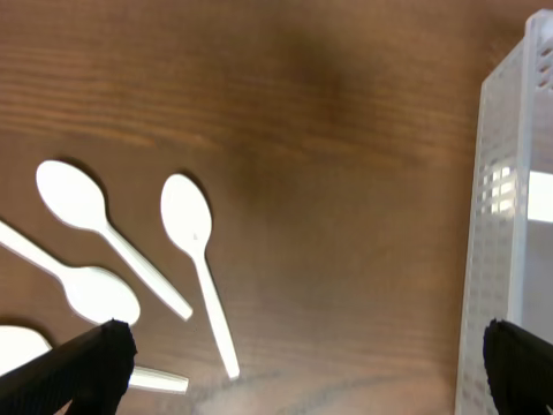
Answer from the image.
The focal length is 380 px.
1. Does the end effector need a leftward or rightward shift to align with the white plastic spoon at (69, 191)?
Left
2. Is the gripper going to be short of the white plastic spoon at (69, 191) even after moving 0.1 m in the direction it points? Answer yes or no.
Yes
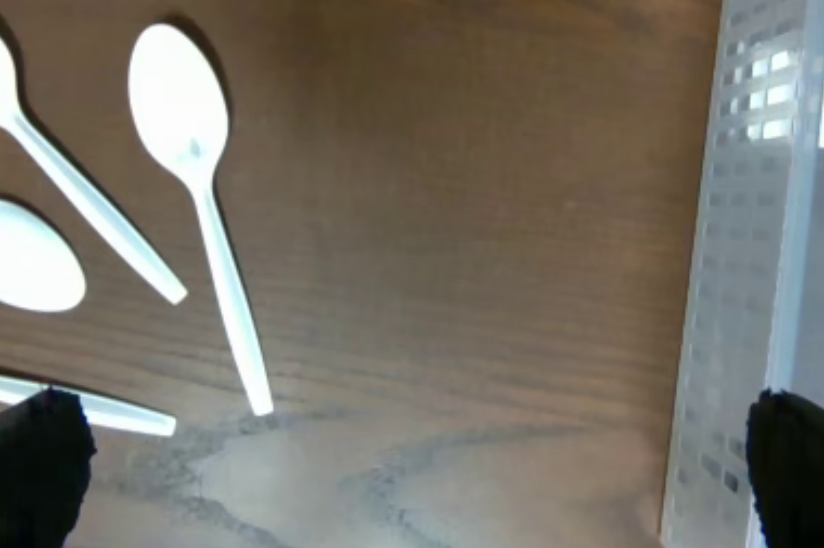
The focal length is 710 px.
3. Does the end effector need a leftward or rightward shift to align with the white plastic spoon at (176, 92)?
Left
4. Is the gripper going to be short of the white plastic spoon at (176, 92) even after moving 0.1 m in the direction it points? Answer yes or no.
Yes
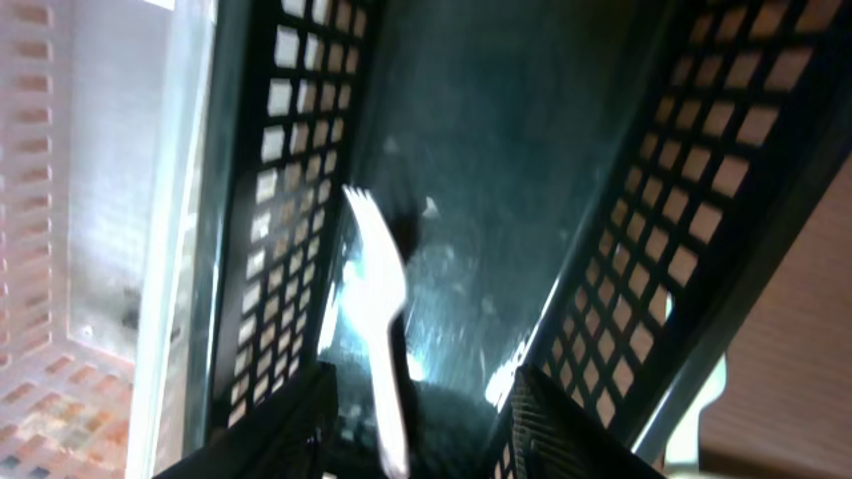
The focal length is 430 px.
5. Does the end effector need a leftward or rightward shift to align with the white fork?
Left
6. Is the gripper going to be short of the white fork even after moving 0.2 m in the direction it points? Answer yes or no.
No
